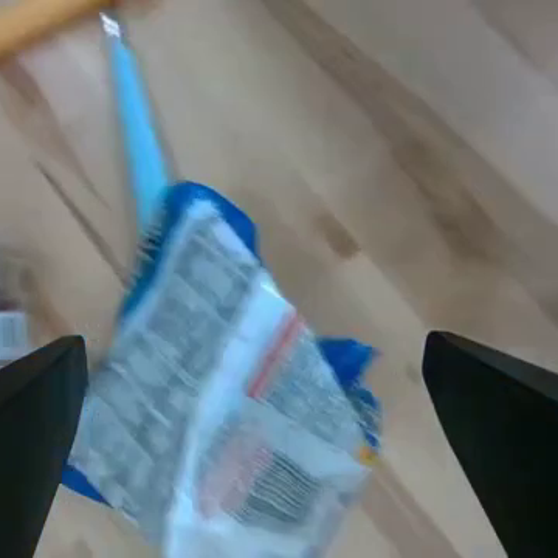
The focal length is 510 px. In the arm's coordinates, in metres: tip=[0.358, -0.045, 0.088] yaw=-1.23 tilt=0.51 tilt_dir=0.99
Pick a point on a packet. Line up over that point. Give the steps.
Packet: at (223, 411)
Going straight down, the gripper lands at: (294, 349)
Error right in the image ≈ -0.022 m
Error up in the image ≈ -0.019 m
Image right, in the arm's axes = (cos(yaw), sin(yaw)) = (cos(-1.23), sin(-1.23)) = (0.334, -0.942)
Image up, in the arm's axes = (-sin(yaw), cos(yaw)) = (0.942, 0.334)
Move = error right * image right + error up * image up = -0.022 * (0.334, -0.942) + (-0.019) * (0.942, 0.334) = (-0.025, 0.014) m
Goal = tip + move = (0.358, -0.045) + (-0.025, 0.014) = (0.333, -0.031) m
Distance to move = sqrt((-0.025)^2 + 0.014^2) = 0.029 m
Already lined up (within 0.02 m)? 0.029 >= 0.02, so no
